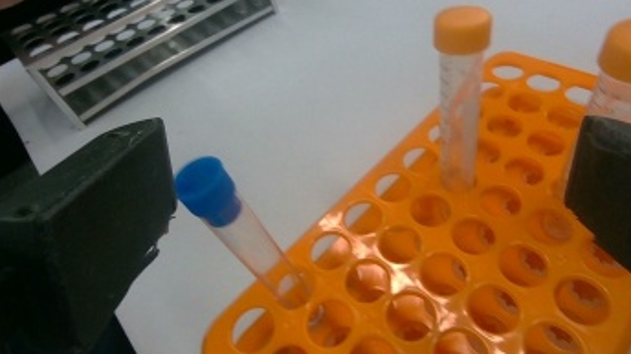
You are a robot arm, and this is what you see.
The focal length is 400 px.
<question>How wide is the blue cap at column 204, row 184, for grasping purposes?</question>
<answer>1.4 centimeters</answer>
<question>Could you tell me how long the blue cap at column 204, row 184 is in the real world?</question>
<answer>2.1 centimeters</answer>
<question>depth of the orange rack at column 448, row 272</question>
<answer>16.5 centimeters</answer>
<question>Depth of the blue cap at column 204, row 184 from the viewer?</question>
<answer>11.4 centimeters</answer>
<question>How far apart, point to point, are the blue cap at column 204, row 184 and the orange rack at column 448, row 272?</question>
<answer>10.7 centimeters</answer>
